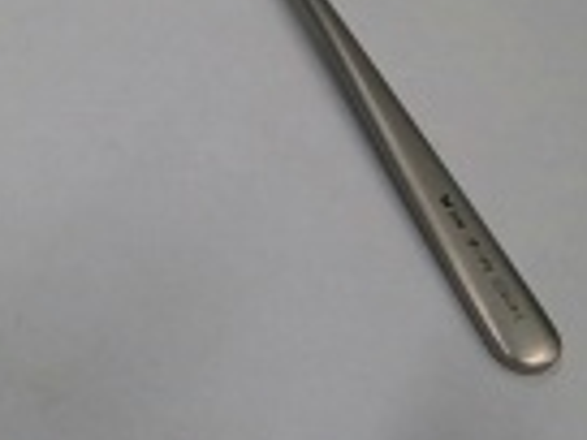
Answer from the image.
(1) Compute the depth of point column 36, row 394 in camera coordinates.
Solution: It's about 0.148 m away.
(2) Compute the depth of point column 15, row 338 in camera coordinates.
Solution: It's about 0.153 m away.
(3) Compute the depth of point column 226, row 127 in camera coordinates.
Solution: It's about 0.197 m away.
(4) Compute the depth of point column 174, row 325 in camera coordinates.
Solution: It's about 0.162 m away.
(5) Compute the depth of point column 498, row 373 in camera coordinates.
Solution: It's about 0.170 m away.
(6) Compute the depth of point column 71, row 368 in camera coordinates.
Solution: It's about 0.152 m away.
